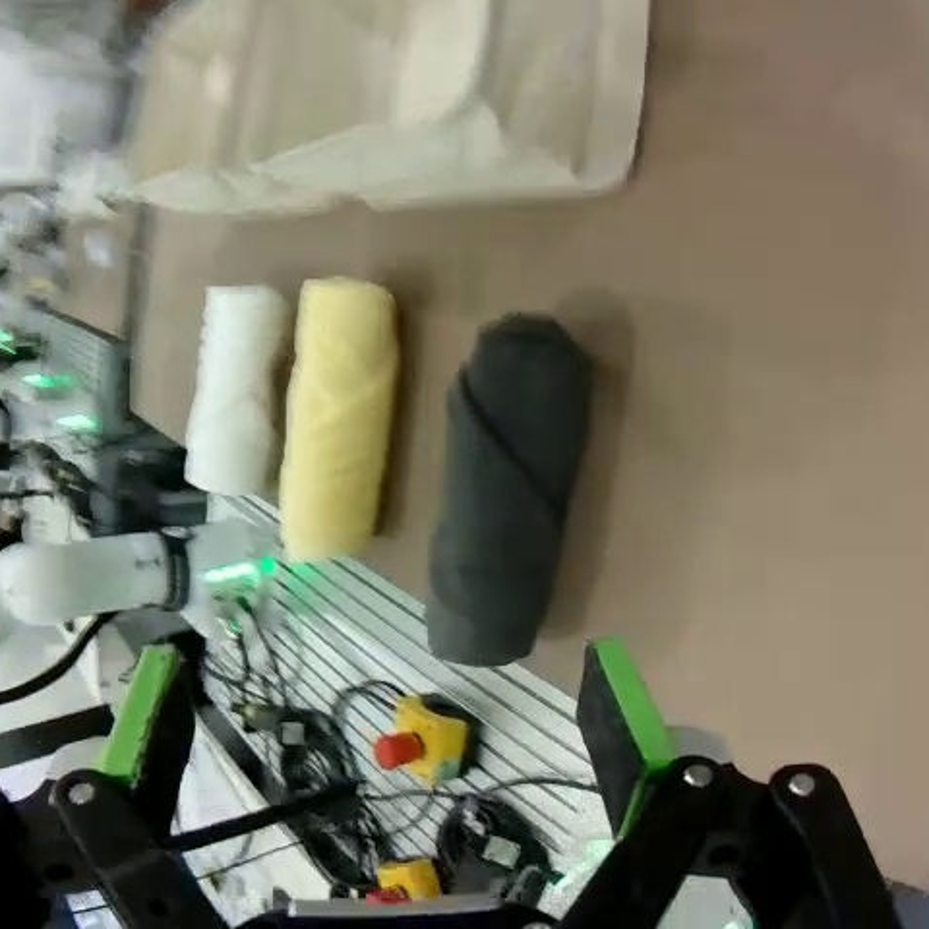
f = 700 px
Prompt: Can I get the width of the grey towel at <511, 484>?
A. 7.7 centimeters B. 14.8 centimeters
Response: A

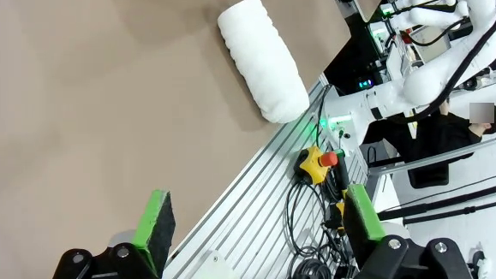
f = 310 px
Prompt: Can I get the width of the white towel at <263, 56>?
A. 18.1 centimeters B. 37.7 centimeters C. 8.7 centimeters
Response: C

